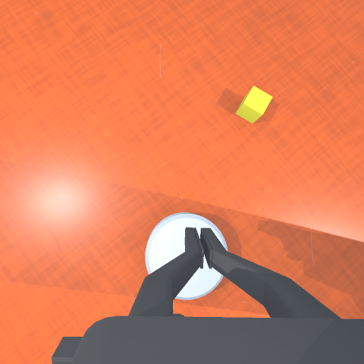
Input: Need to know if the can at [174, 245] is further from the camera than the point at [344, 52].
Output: No.
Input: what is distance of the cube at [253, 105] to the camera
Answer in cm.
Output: It's roughly 23.2 cm from the lens.
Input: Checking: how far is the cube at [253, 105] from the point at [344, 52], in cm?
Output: Straight line: 17.4 cm.
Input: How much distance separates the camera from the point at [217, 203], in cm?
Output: The camera is 24.2 cm from the point at [217, 203].
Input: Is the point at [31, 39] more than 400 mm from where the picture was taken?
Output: No.
